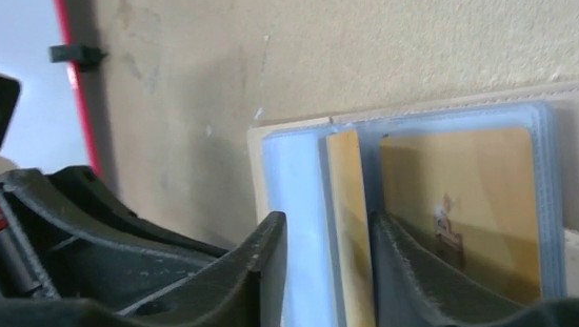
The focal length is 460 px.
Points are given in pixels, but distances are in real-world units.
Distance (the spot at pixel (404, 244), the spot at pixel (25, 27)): 411 mm
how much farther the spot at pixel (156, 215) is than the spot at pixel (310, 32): 170 mm
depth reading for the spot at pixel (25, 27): 408 mm
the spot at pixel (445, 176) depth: 127 mm
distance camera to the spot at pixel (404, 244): 110 mm
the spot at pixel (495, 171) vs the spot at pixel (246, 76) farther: the spot at pixel (246, 76)
